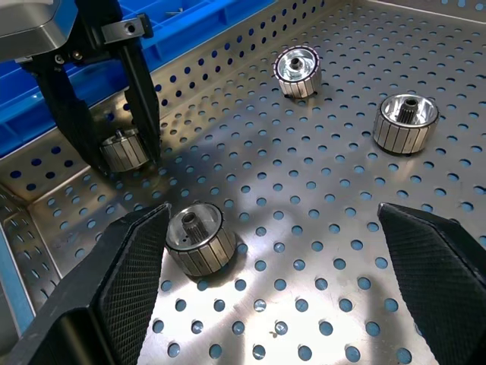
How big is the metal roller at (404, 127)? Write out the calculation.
True size: about 3.7 cm
Edge pixels: (398, 153), (412, 95)
Apparent size = sqrt((412 - 398)^2 + (153 - 95)^2) = 60 px
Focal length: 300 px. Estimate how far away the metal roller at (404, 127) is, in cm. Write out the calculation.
Distance from the camera = focal length * true size / apparent size = 300 * 3.7 / 60 = 18.5 cm
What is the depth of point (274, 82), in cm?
27.9
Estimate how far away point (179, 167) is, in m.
0.232
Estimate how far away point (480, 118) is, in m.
0.211
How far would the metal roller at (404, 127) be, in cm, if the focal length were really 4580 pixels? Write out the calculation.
Distance from the camera = focal length * true size / apparent size = 4580 * 3.7 / 60 = 282.4 cm
